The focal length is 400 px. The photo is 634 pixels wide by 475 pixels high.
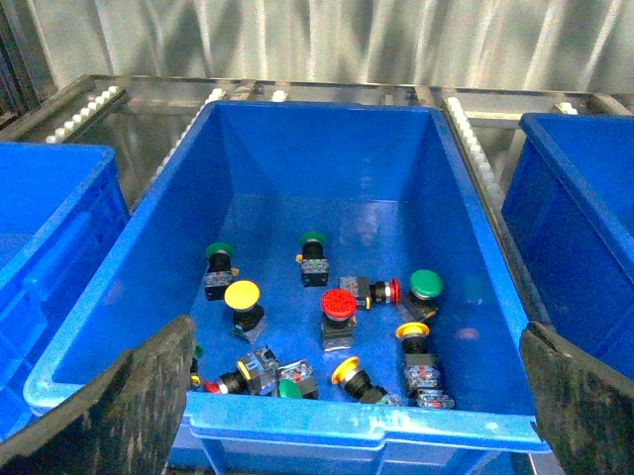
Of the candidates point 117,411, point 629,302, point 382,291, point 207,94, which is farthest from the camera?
point 207,94

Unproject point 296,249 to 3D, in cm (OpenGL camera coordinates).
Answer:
(-3.1, -1.0, -61.5)

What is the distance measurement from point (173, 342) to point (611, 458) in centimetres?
9.0

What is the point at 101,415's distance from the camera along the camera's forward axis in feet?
0.225

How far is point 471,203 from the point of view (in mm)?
415

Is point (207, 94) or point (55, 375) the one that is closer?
point (55, 375)

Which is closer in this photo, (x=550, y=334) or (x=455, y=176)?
(x=550, y=334)

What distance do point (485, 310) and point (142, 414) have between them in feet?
1.050

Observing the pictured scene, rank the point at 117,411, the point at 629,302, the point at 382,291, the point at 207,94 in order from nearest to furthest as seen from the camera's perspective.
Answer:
the point at 117,411
the point at 629,302
the point at 382,291
the point at 207,94

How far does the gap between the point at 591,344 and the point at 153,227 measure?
47.5 cm

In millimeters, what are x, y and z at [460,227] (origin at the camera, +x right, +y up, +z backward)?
(154, 17, -423)

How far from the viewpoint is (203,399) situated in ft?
0.817

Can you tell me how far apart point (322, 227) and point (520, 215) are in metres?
0.304

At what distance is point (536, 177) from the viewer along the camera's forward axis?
0.547 metres

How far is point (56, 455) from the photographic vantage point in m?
0.060

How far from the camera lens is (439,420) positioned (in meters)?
0.239

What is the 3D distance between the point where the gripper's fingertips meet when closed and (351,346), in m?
0.387

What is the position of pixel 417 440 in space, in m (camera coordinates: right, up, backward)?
(0.062, -0.121, -0.241)

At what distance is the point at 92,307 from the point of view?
0.306 meters

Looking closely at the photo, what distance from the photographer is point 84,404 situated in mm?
70

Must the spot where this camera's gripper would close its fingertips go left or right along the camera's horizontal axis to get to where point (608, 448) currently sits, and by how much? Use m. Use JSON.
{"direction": "right", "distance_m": 0.045}

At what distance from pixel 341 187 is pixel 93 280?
18.08 inches

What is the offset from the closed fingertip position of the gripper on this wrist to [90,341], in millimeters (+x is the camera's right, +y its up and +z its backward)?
(-182, -55, -200)

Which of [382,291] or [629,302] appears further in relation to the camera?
[382,291]

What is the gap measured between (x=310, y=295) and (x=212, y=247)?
6.18 inches

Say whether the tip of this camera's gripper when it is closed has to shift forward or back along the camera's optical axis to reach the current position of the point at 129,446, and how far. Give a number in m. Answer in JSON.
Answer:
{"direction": "back", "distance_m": 0.030}

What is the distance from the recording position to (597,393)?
0.248ft
